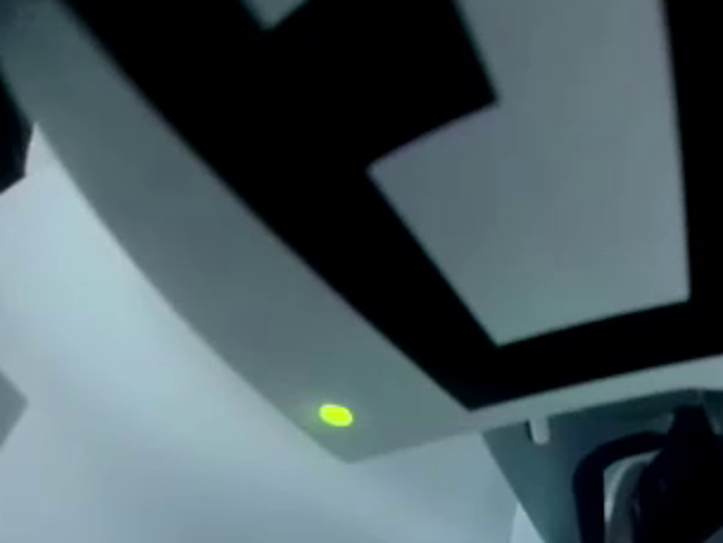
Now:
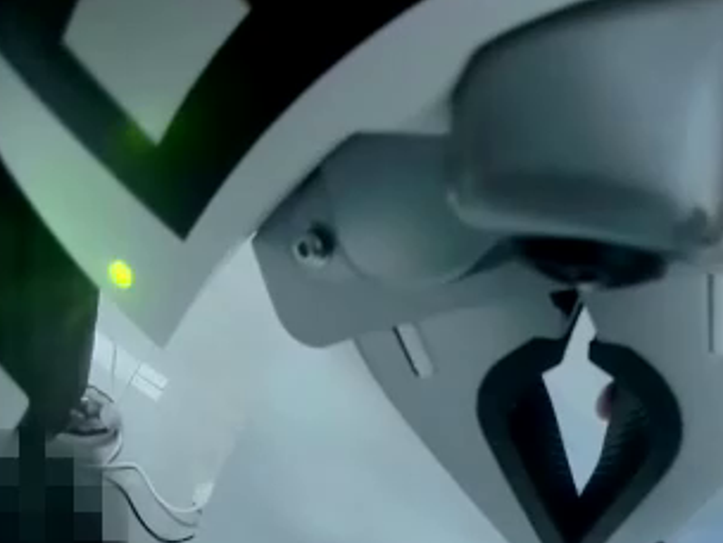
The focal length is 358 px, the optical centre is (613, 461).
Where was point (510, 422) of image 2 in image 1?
moved
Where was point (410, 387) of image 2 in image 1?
moved
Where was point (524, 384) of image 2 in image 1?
moved
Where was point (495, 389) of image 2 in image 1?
moved
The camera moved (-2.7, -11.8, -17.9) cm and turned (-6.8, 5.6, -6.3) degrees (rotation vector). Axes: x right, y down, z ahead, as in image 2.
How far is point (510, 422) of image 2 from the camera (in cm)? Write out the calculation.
Same point in image 1: it moved, so can't triangulate
Estimated depth ≈ 10.0 cm
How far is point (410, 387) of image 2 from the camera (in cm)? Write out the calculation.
Same point in image 1: it moved, so can't triangulate
Estimated depth ≈ 9.3 cm
